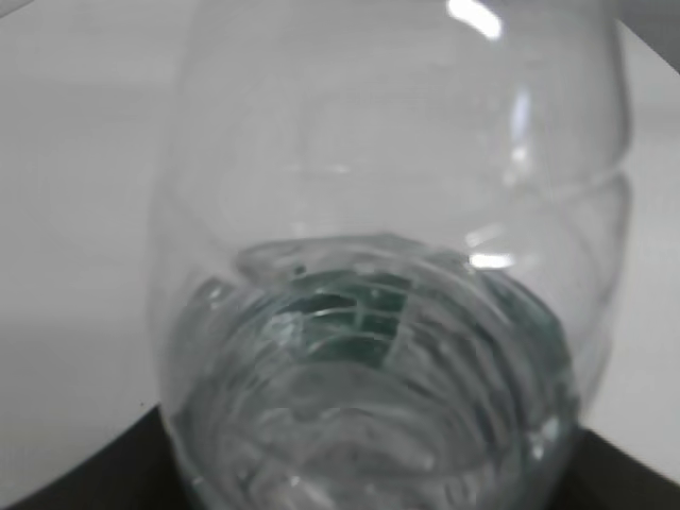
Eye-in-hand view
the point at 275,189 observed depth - 29.1 centimeters.
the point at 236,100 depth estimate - 36.4 centimeters.
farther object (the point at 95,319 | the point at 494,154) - The point at 494,154.
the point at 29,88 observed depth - 37.7 centimeters.
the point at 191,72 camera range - 39.8 centimeters.
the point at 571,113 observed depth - 36.7 centimeters.
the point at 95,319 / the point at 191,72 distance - 24.7 centimeters.
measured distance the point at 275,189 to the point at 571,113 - 21.9 centimeters.
